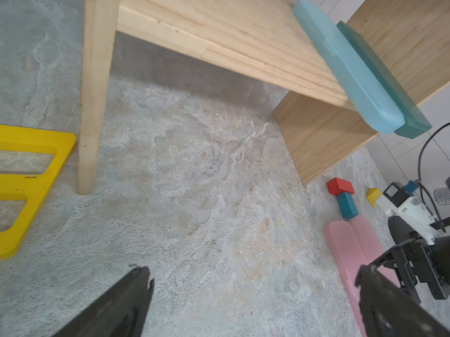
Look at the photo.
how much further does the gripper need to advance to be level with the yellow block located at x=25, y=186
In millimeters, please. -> 112 mm.
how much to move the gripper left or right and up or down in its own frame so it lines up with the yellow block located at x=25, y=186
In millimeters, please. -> Left: 220 mm, then down: 37 mm.
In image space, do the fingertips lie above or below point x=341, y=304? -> Above.
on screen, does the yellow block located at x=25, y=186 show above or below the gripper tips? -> Above.
